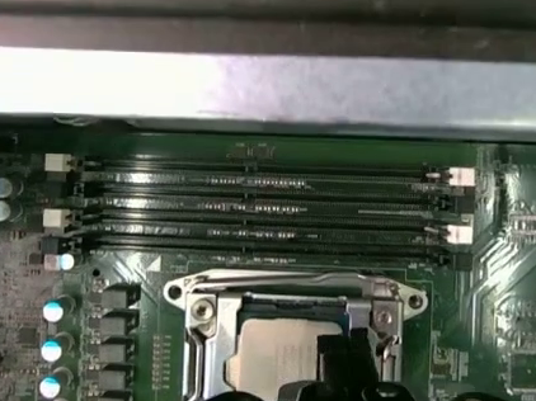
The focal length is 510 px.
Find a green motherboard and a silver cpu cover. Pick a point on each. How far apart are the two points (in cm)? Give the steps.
Green motherboard: pixel (90, 216), depth: about 19.2 cm
Silver cpu cover: pixel (254, 321), depth: about 18.9 cm
Difference across the image: about 7.4 cm
Depth difference = 19.2 - 18.9 = 0.3 cm
Total distance = sqrt(difference across the image^2 + depth difference^2) = sqrt(7.4^2 + 0.3^2) = 7.4 cm
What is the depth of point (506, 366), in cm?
19.5
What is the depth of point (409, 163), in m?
0.196
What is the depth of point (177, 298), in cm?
19.6
